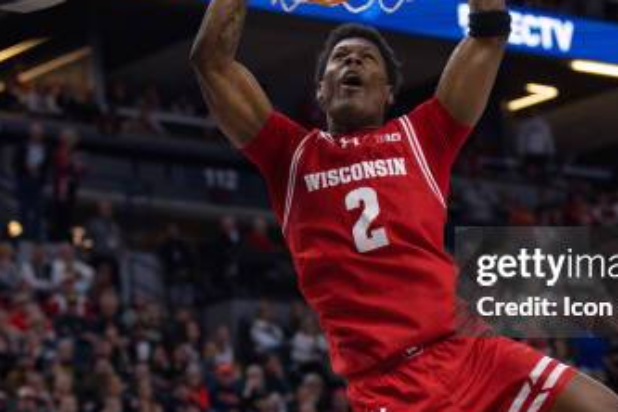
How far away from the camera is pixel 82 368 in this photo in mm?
17882

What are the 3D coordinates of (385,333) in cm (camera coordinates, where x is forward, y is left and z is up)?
(611, -23, -38)

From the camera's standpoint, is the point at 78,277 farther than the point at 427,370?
Yes

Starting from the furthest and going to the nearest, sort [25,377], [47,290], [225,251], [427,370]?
1. [225,251]
2. [47,290]
3. [25,377]
4. [427,370]

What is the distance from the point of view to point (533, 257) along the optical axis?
24.3 meters

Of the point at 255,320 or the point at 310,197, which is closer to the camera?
the point at 310,197

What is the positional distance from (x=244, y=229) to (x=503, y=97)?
7561 mm

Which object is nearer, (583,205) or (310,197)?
(310,197)

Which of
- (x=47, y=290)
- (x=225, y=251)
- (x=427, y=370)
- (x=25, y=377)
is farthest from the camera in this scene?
(x=225, y=251)

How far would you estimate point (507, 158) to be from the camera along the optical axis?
3056 cm

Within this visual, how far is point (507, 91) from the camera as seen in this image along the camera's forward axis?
103ft

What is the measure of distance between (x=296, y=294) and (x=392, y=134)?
1788cm

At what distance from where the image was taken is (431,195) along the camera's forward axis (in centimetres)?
630

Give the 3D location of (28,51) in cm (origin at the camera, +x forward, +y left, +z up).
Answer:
(2856, 388, 215)

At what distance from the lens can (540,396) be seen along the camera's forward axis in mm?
6088

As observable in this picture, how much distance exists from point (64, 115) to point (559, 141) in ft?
37.0

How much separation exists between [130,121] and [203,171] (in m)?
1.15

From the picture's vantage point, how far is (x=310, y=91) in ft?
99.9

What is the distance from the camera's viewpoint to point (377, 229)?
6172 millimetres

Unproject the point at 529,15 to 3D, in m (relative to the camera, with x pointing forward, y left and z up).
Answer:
(27.02, -2.91, 2.51)

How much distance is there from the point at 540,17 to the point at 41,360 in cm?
1181

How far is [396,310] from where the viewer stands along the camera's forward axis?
613 cm

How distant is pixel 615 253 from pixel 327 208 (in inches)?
753
